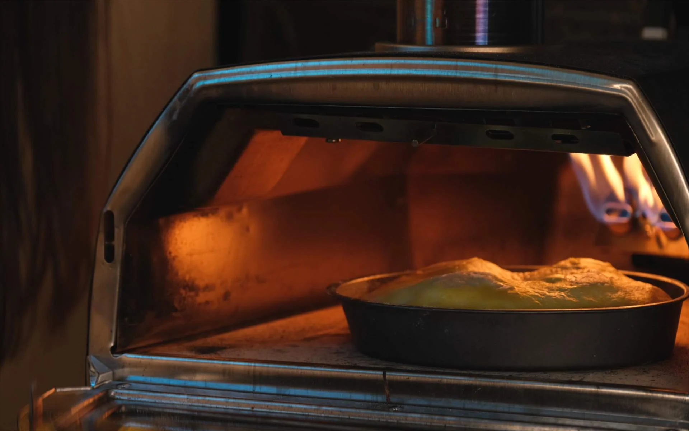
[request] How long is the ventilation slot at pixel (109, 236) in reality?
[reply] Roughly 0.040 m
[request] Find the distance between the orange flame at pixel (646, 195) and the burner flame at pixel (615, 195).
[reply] Roughly 0.028 m
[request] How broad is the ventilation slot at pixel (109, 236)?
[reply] Roughly 0.009 m
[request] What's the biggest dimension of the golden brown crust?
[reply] Roughly 0.226 m
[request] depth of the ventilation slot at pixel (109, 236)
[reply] Roughly 1.017 m
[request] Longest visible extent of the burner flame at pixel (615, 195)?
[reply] Roughly 0.120 m
